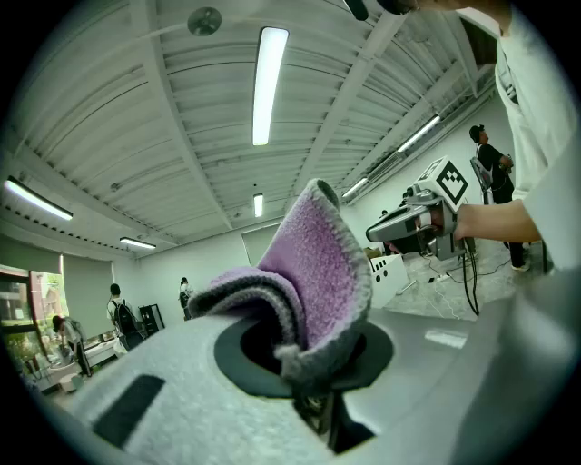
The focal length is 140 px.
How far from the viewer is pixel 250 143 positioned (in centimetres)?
176.3

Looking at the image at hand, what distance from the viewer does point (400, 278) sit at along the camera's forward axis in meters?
2.020

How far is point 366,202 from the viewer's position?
5150mm

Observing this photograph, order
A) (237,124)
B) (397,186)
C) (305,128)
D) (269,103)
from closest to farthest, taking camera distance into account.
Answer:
(269,103) < (237,124) < (305,128) < (397,186)

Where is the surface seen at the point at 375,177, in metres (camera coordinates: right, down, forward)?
(2.619, -1.620, 3.933)

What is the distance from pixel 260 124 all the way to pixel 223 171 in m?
1.192

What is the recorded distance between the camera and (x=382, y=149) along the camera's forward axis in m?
2.783

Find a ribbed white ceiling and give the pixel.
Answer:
(182, 109)

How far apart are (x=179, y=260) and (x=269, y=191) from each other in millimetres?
3731

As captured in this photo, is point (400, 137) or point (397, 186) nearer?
point (400, 137)

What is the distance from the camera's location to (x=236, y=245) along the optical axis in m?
4.409

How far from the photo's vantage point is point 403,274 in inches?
81.34

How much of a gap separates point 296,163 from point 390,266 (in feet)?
8.504

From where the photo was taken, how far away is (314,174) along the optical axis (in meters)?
3.279

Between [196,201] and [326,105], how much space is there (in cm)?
287.1

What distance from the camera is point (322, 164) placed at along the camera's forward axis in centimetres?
294.7

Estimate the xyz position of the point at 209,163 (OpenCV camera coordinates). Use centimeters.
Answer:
(-129.2, -96.9, 178.6)

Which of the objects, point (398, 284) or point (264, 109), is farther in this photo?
point (398, 284)
